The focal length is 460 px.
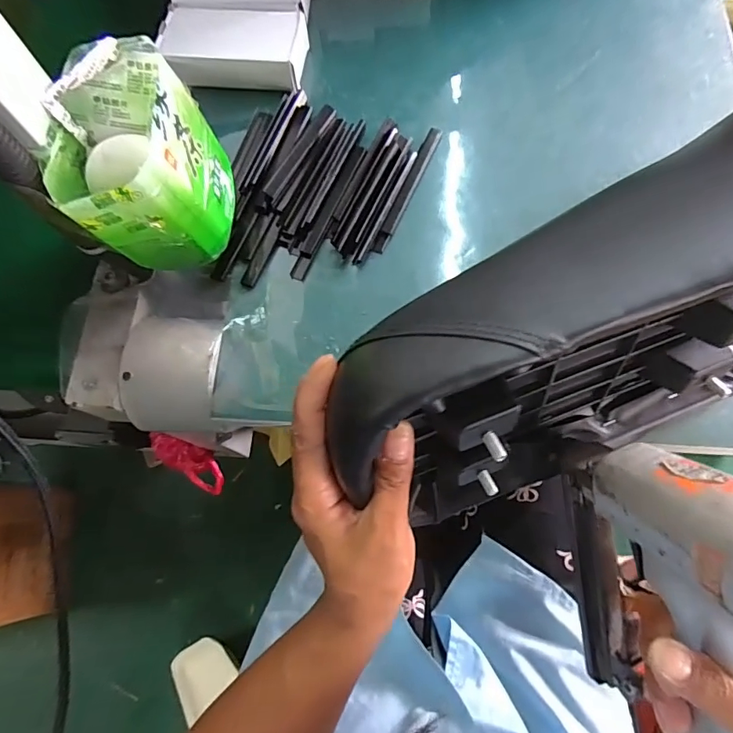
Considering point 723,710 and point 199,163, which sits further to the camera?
point 199,163

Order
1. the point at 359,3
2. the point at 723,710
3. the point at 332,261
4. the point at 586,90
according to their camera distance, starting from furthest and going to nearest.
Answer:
the point at 359,3
the point at 586,90
the point at 332,261
the point at 723,710

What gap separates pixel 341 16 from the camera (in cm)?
49.7

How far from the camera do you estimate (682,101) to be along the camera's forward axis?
1.304ft

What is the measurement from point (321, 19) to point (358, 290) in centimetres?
34.1

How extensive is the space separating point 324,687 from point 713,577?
0.19 m

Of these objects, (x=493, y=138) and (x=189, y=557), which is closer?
(x=493, y=138)

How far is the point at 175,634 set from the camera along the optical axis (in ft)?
3.31

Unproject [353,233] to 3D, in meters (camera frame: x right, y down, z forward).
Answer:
(-0.010, -0.106, 0.371)

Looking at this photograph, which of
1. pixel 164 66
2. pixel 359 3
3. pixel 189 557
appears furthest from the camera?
pixel 189 557

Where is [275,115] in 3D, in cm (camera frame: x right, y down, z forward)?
(-8.1, -22.4, 41.5)

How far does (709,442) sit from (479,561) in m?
0.23

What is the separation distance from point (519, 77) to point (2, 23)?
1.276 ft

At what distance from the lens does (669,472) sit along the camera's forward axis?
212mm

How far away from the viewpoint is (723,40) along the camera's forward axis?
430 mm

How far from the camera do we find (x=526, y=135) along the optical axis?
15.91 inches

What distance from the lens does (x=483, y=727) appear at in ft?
1.12

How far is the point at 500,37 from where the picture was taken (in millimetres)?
448

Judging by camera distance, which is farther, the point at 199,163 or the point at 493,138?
the point at 493,138

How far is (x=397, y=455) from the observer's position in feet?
0.70

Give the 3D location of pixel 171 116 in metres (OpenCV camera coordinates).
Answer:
(-0.114, -0.147, 0.273)

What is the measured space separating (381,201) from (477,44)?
208mm

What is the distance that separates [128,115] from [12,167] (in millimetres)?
71
